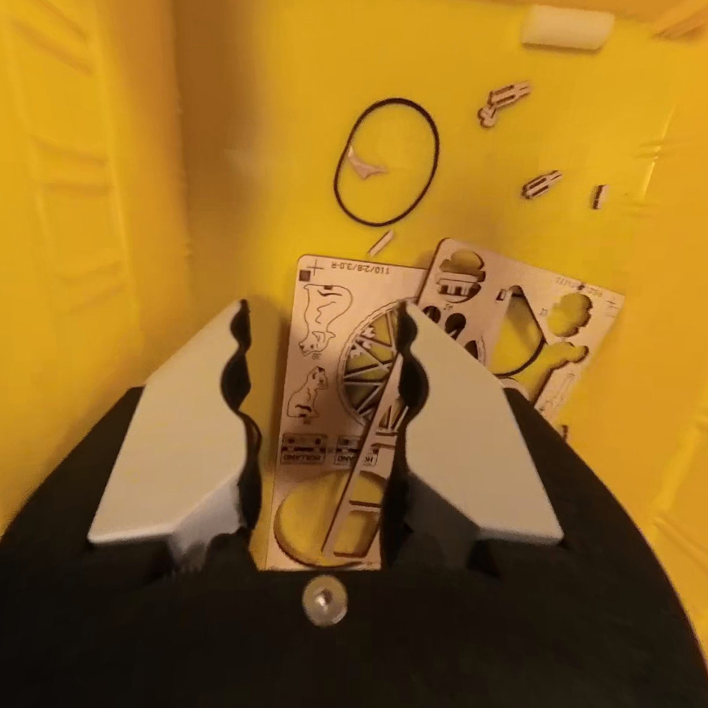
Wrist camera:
Query: For my depth test, please say which of the yellow bin at x=25, y=185 and the white block at x=568, y=26 is the farther object.
Result: the white block
Query: For my depth test, please say which of pixel x=173, y=463 and pixel x=439, y=195 is the farther object.
Result: pixel x=439, y=195
Query: For my depth test, please say which of pixel x=363, y=428 and pixel x=545, y=638 is the farther object.
Result: pixel x=363, y=428
Query: For my depth test, please say which of pixel x=539, y=137 and pixel x=467, y=479 is the farther object.
Result: pixel x=539, y=137
